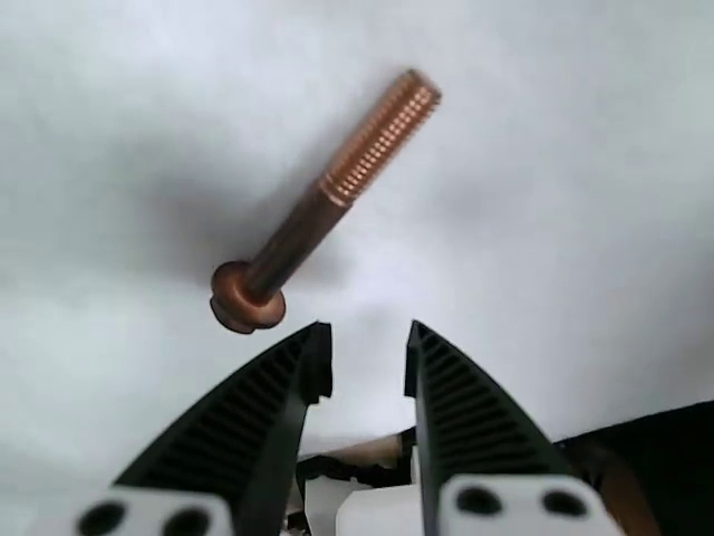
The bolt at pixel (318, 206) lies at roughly twelve centimetres from the camera.
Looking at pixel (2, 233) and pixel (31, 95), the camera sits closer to pixel (31, 95).
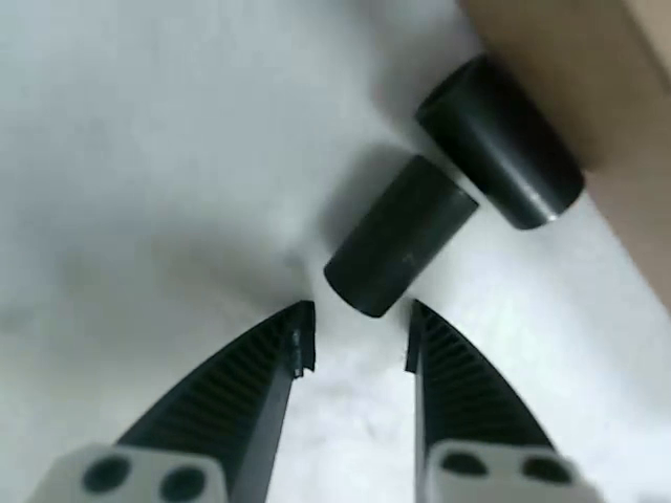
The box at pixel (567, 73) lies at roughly nine centimetres from the camera.
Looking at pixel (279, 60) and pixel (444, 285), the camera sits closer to pixel (279, 60).
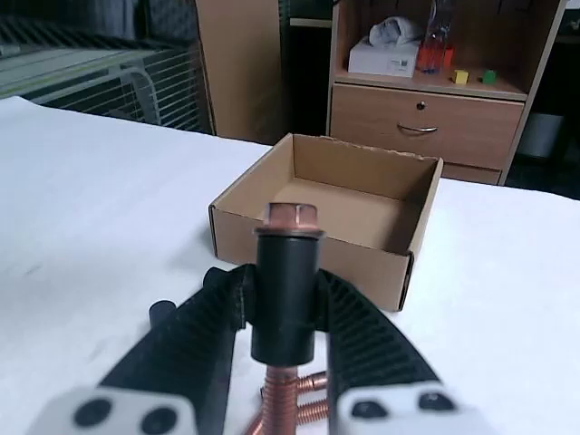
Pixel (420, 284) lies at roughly thirty-one centimetres from the camera.
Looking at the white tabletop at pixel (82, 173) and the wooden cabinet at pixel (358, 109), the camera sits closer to the white tabletop.
